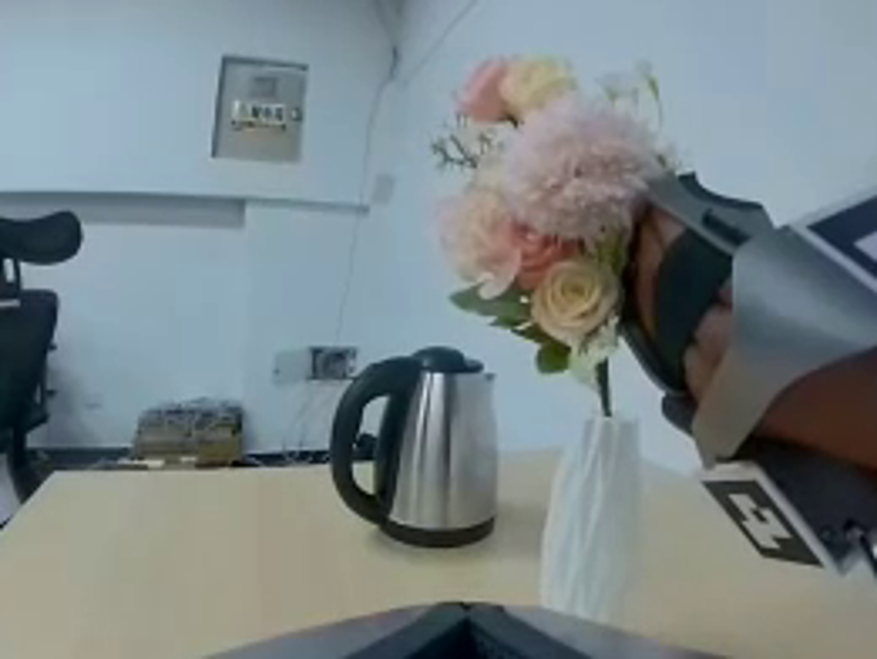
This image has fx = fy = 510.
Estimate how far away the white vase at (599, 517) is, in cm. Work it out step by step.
True size ≈ 6.6 cm
Edge pixels: (547, 513), (638, 521)
Size in pixels = √((638 − 547)² + (521 − 513)²) = 91 px
Depth = focal length × true size ÷ size in pixels = 510 × 6.6 ÷ 91 = 37.0 cm
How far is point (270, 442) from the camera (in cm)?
269.1
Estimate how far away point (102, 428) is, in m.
2.415
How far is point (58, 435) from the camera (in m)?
2.336
